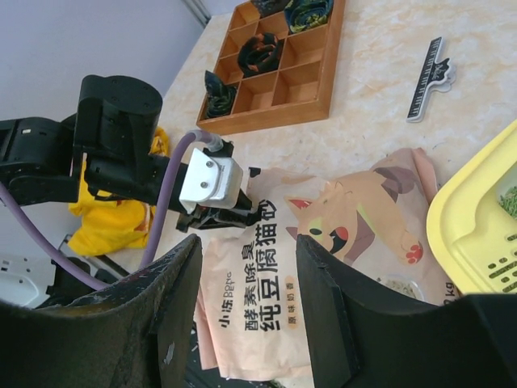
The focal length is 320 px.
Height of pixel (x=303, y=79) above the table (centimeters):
1.7
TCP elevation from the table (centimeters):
28.7
